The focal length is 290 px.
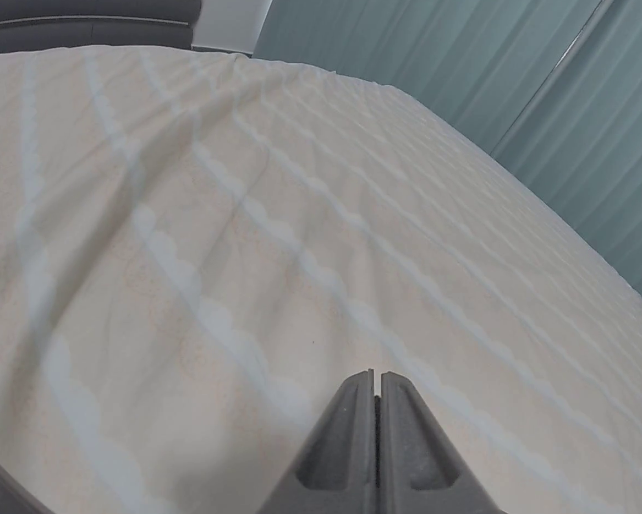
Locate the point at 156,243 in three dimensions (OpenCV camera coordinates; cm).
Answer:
(-9.9, -0.7, 16.3)

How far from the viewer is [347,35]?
1.30m

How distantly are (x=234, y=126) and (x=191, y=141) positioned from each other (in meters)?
0.07

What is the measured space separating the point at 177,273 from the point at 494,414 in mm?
222

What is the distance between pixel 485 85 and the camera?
0.98 metres

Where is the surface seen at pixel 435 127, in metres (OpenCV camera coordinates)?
(0.318, -0.369, 0.719)

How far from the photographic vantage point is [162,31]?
126.3 cm

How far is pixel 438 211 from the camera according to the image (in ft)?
1.12

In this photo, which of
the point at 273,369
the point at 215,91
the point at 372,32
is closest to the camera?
the point at 273,369

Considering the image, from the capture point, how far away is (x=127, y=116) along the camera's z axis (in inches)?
8.77

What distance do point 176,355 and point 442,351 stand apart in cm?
16.6

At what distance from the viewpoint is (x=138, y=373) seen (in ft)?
0.38

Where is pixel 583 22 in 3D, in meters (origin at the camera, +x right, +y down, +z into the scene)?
(0.998, -0.926, 0.589)

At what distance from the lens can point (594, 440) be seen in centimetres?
16.3

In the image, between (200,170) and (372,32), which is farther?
(372,32)

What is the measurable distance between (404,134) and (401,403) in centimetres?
56.0

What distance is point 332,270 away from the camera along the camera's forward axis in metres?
0.20

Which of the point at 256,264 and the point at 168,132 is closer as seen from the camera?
the point at 256,264

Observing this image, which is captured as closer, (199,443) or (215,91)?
(199,443)

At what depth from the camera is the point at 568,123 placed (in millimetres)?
812

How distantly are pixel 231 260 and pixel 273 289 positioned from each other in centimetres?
3.2

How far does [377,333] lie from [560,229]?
2.470 feet

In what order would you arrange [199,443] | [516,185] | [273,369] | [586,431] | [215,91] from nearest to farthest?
[199,443], [273,369], [586,431], [215,91], [516,185]
